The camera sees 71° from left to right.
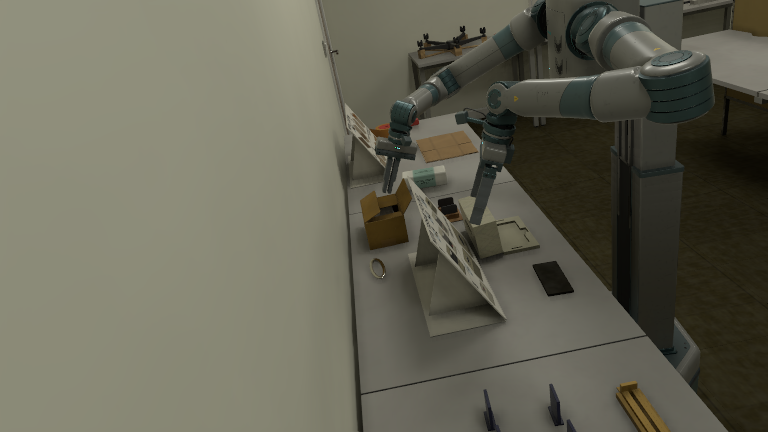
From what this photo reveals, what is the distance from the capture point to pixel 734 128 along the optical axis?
156.41 inches

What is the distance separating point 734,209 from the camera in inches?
117.84

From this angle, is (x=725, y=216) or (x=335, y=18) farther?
(x=335, y=18)

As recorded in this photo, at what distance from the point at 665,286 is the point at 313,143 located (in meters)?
1.18

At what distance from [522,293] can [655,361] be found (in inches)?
14.51

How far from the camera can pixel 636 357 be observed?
3.746 ft

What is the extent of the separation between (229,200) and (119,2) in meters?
0.22

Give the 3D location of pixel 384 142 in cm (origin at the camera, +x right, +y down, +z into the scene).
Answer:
(0.2, -23.2, 169.6)

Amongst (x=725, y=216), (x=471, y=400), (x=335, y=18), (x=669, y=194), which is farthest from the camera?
(x=335, y=18)

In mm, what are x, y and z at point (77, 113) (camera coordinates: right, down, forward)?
(-165, -55, 289)

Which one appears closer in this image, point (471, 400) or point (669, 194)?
point (471, 400)

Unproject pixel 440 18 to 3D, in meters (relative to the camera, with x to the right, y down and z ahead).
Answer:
(0.516, -1.802, 4.902)

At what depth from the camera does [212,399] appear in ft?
1.29

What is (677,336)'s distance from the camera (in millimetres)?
1858

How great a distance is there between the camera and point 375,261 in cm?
170.2

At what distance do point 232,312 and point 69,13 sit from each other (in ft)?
0.89

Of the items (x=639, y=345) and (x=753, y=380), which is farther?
(x=753, y=380)

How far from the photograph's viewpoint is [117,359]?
27.8 centimetres

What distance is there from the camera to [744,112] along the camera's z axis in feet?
13.81

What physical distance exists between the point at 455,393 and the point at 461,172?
122.0 centimetres

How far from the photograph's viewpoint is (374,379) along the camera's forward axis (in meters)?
1.23

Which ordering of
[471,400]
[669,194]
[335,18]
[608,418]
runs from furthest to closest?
1. [335,18]
2. [669,194]
3. [471,400]
4. [608,418]

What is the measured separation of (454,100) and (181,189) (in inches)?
197.43
